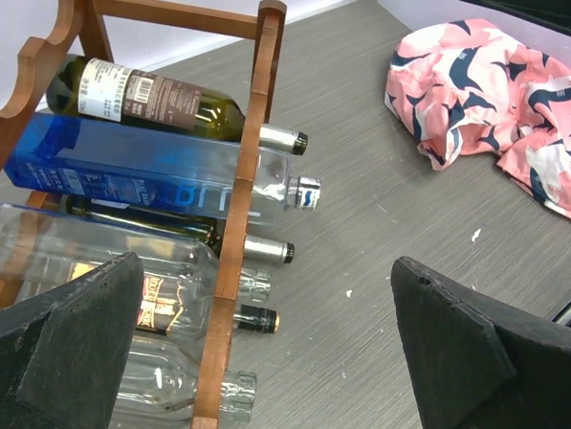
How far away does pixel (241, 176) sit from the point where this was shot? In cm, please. ~31 cm
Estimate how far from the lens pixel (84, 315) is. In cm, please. ~10 cm
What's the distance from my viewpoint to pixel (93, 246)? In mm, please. ~371 mm
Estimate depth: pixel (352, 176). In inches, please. ~26 in
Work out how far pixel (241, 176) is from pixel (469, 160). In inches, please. ~21 in
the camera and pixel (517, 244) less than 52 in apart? yes
